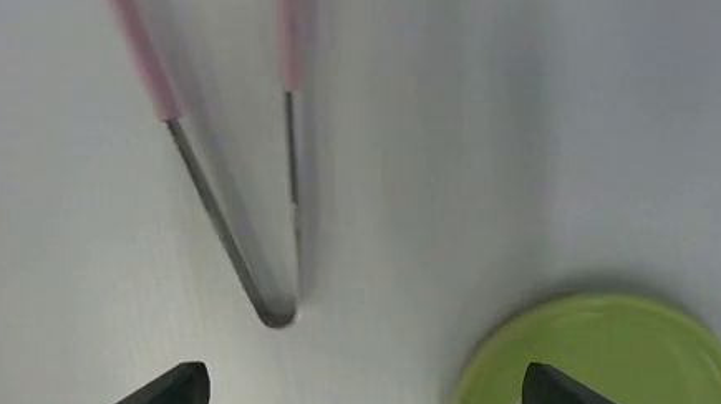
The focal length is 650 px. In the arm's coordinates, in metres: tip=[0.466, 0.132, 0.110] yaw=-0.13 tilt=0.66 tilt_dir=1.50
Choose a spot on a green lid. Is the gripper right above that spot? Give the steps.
Green lid: at (627, 346)
Spot straight below the gripper: (379, 292)
Offset right in the image ≈ 0.091 m
Offset up in the image ≈ -0.019 m
Image right, in the arm's axes = (cos(yaw), sin(yaw)) = (cos(-0.13), sin(-0.13)) = (0.992, -0.130)
Image up, in the arm's axes = (-sin(yaw), cos(yaw)) = (0.130, 0.992)
Move = offset right × image right + offset up × image up = 0.091 × (0.992, -0.130) + (-0.019) × (0.130, 0.992) = (0.088, -0.031) m
Target = tip + move = (0.466, 0.132) + (0.088, -0.031) = (0.554, 0.101) m
Length of the move = √(0.088² + (-0.031)²) = 0.093 m
Lined up (within 0.02 m)? 0.093 ≥ 0.02, so no
